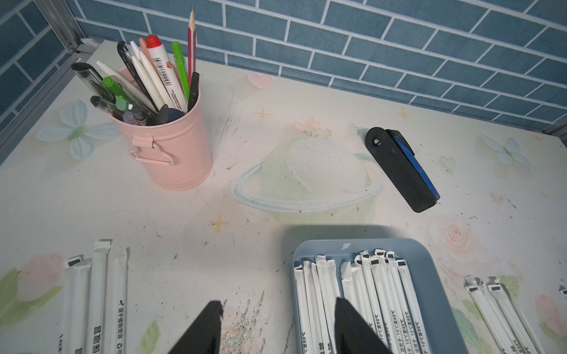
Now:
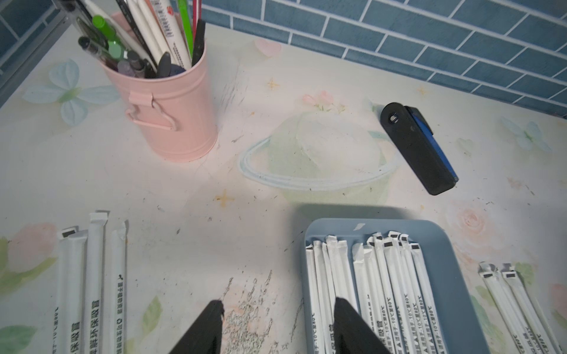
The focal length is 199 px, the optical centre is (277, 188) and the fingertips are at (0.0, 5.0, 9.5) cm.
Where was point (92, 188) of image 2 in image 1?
[97, 218]
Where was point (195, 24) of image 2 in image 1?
[190, 74]
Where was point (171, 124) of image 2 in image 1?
[169, 160]
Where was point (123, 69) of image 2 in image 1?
[128, 118]
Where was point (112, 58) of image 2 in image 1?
[118, 109]
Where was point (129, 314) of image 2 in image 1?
[129, 338]
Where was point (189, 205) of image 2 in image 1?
[186, 231]
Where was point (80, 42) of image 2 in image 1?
[92, 100]
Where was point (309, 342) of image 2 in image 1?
out of view
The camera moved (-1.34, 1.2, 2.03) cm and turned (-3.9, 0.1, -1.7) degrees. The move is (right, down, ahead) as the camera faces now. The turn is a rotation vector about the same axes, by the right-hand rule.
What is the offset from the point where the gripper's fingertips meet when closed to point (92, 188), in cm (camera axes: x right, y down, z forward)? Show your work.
Match in image 1: (97, 218)
Lens distortion: small, but non-square pixels can throw off triangulation
Estimated depth ≈ 23.0 cm
Right of the camera = (x - centre x) · depth / focal length = (92 - 277) · 23.0 / 199 = -21.4 cm
Down from the camera = (y - centre y) · depth / focal length = (188 - 188) · 23.0 / 199 = 0.0 cm
From the fingertips = (right, down, depth) - fingertips = (-21.4, 0.0, 23.0) - (0.0, 5.0, 9.5) = (-21.4, -5.0, 13.5) cm
If I closed now, would that point be between the fingertips? no
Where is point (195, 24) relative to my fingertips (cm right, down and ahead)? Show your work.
Match in image 1: (190, 74)
Lens distortion: small
With the camera's turn undone = (190, 74) rotated by (3.9, -0.1, 1.7) degrees = (190, 52)
Shift in y = 52 - 24 = 28 px
Pixels from centre = 52 - 188 = -136 px
Depth = (focal length · move down - pixels from centre · move ahead) / shift = (199 · 1.2 - (-136) · 2.03) / 28 = (238.8 - (-276.08)) / 28 = 514.88 / 28 = 18.4 cm
Right of the camera ≈ -7.5 cm
Down from the camera ≈ -14.3 cm
From the fingertips = (right, down, depth) - fingertips = (-7.5, -14.3, 18.4) - (0.0, 5.0, 9.5) = (-7.5, -19.3, 8.9) cm
If I closed now, would that point be between the fingertips? no
